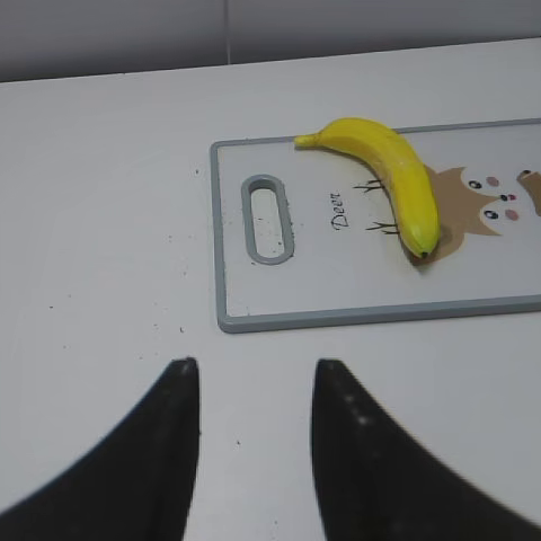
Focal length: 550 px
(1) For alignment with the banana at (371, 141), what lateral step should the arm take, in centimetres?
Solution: I'd say 10.9 centimetres right.
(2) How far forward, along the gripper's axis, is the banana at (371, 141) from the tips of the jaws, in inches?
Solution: 15.9 inches forward.
